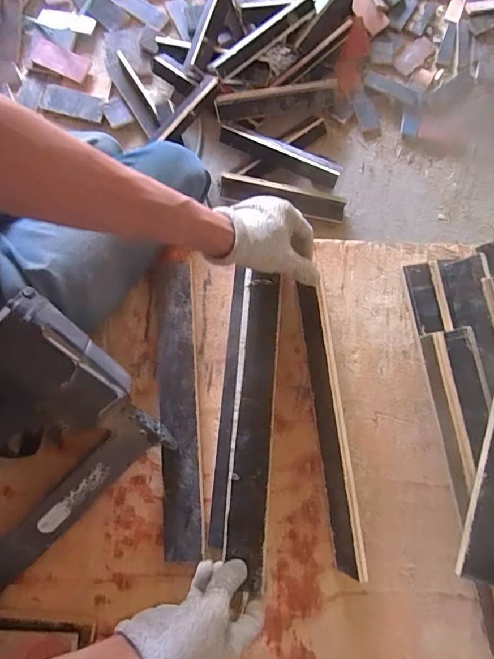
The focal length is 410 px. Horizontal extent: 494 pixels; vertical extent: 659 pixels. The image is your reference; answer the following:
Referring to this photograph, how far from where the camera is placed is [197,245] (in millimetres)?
420

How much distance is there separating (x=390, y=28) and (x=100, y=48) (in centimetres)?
99.4

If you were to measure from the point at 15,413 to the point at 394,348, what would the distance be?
0.464m

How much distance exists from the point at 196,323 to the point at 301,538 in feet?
1.005

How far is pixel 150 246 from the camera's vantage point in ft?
1.807

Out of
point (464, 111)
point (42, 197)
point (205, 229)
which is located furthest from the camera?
point (464, 111)

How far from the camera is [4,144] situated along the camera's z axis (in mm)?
304

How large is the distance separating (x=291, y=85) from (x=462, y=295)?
1091 mm

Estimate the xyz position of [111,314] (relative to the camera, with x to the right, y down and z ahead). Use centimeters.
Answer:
(-18.2, -2.0, 56.0)

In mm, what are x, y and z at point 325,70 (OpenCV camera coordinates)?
(261, -864, 1329)

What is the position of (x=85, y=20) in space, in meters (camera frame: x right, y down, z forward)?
(-0.554, -1.066, 1.410)

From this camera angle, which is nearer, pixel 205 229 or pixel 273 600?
pixel 205 229

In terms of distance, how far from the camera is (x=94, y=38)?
139.9cm

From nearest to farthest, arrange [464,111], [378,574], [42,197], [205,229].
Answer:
[42,197] < [205,229] < [378,574] < [464,111]

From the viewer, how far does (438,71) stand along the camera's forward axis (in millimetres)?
1316

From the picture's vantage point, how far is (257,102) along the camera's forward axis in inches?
49.79

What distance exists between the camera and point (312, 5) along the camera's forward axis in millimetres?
1282

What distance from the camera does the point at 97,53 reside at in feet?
4.566

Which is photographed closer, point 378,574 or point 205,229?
point 205,229

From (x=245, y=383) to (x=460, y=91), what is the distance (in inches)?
54.14

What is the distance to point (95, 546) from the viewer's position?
52.8 cm

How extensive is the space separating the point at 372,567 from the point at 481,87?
149.0cm

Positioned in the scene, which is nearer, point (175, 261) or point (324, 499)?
point (324, 499)
